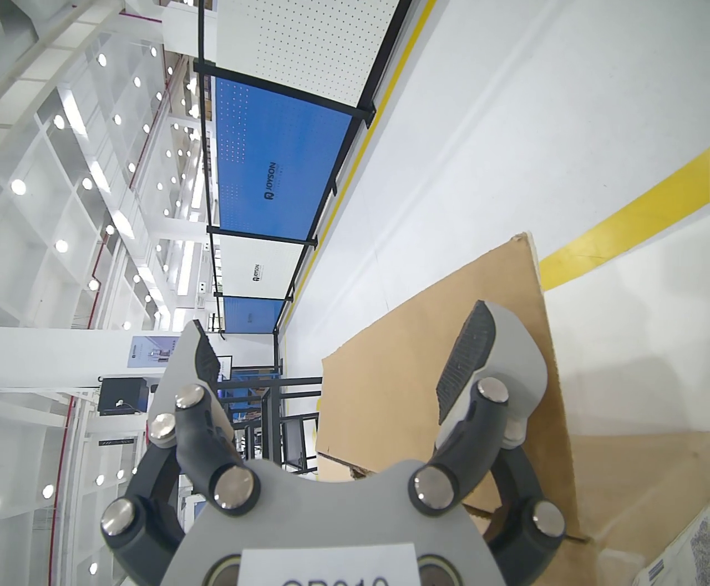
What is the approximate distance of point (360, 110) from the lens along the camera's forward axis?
1.814 metres

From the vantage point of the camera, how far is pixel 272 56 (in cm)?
150.7

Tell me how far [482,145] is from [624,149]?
1.606ft

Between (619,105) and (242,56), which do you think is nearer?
(619,105)

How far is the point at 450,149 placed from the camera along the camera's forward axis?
1150 mm

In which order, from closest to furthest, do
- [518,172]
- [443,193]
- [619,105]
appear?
[619,105] < [518,172] < [443,193]

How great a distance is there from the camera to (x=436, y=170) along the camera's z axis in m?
1.223

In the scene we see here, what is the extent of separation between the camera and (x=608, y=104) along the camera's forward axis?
23.63 inches

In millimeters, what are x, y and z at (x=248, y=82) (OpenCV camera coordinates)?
(-624, -1310, 1566)

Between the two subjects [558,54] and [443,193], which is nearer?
[558,54]

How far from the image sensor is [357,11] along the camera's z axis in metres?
1.389

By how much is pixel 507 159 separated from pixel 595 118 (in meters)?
0.263

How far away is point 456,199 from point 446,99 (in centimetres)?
52.6

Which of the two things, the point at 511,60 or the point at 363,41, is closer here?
the point at 511,60

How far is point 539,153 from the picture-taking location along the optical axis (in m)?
0.770

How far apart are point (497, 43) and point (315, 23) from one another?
1081mm

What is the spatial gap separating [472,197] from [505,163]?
159mm

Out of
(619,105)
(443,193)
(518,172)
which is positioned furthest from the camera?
(443,193)

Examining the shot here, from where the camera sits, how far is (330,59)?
1567 mm

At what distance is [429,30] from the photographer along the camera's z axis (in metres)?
1.289

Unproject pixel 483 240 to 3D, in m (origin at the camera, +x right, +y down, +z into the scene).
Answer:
(0.476, -0.192, 0.939)

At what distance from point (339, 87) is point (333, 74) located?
0.088 m

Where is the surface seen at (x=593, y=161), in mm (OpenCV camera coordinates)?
(624, -342, 634)
